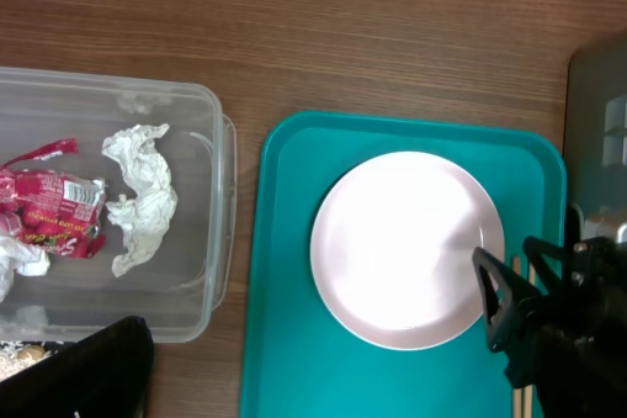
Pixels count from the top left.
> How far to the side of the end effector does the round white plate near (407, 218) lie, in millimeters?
63 mm right
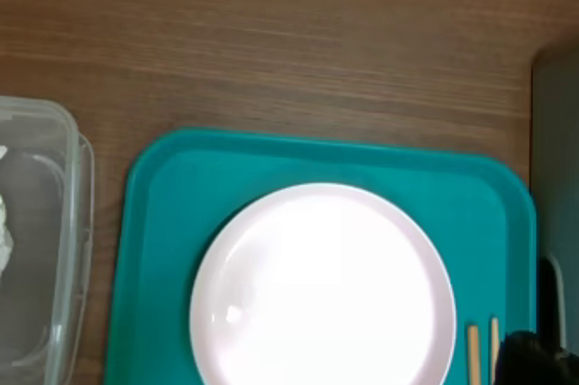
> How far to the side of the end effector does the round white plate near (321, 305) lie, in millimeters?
64 mm right
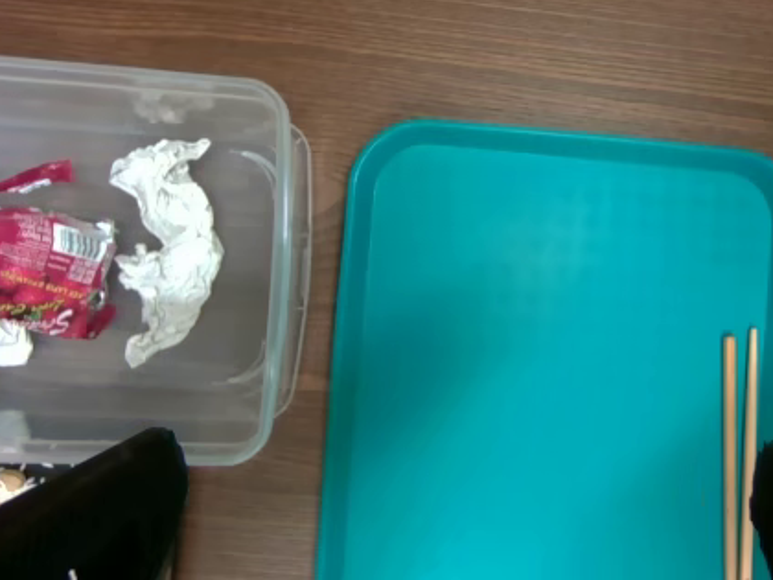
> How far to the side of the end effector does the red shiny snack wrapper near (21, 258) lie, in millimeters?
265 mm left
